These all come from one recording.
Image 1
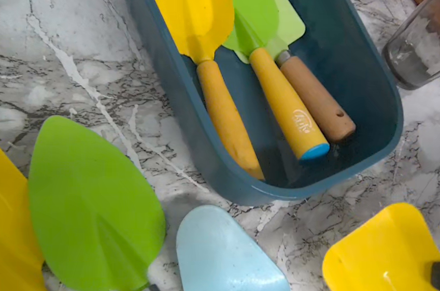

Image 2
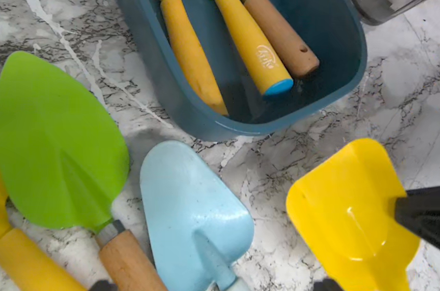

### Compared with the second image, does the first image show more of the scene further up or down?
up

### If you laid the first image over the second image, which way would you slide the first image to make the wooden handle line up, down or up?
up

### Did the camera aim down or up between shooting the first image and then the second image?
down

